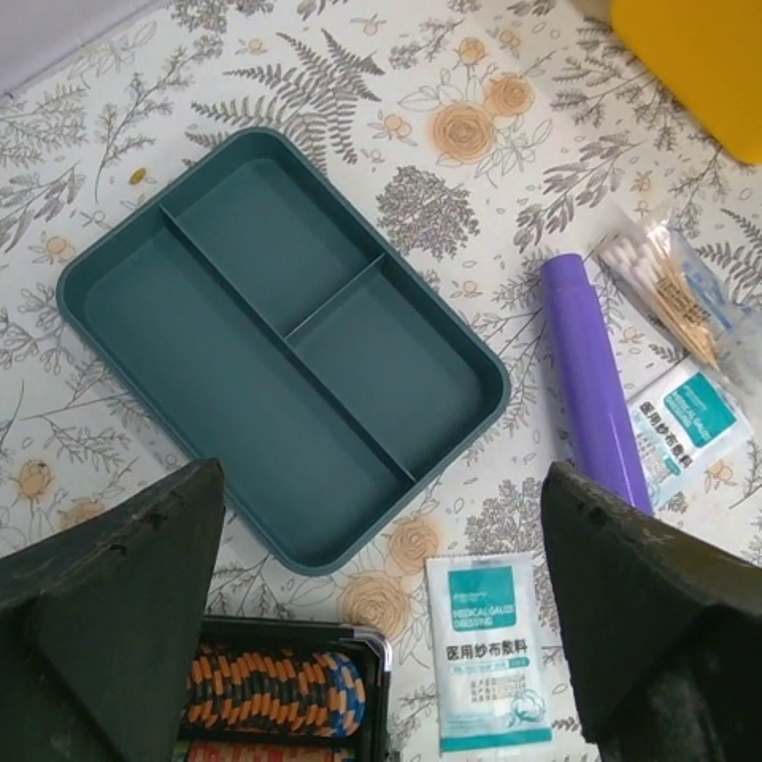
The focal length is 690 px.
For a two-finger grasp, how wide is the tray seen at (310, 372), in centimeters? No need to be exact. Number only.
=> 22
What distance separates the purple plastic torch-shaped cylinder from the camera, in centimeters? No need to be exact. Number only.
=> 37
